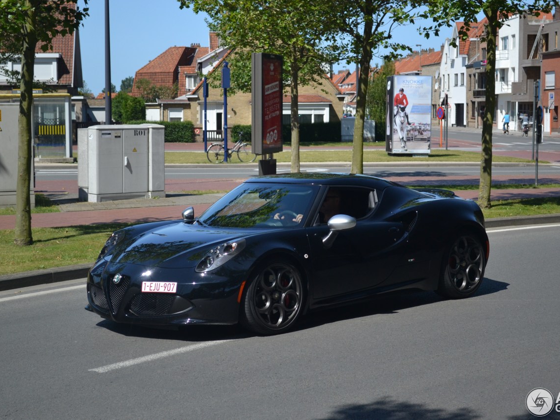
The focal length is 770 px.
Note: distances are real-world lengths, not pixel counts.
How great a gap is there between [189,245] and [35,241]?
5907mm

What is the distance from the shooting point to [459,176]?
25292mm

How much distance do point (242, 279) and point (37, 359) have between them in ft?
5.52

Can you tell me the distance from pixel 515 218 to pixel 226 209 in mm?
8055

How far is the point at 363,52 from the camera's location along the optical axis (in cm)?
1787

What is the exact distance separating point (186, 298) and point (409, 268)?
242cm

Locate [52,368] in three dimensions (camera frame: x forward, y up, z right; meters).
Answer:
(5.63, -1.16, -1.66)

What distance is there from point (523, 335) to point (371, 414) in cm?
238

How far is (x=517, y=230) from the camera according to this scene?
13259 millimetres

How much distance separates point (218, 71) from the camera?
45.8 meters

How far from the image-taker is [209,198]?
692 inches

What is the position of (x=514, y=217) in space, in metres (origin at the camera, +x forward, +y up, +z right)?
(14.02, -0.13, 4.28)

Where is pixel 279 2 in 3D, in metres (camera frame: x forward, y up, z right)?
(22.55, 6.07, -0.01)

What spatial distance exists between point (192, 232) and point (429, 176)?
19579 millimetres

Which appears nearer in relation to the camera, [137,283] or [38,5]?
[137,283]

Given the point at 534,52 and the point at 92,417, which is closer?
the point at 92,417

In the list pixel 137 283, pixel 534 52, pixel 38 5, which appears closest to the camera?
pixel 137 283

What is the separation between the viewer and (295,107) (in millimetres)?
30686

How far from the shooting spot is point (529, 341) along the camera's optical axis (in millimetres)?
6247

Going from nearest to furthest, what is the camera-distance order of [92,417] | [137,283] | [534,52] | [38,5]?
[92,417] → [137,283] → [38,5] → [534,52]

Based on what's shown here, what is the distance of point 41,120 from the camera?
1189 inches

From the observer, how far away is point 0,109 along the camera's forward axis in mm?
15841
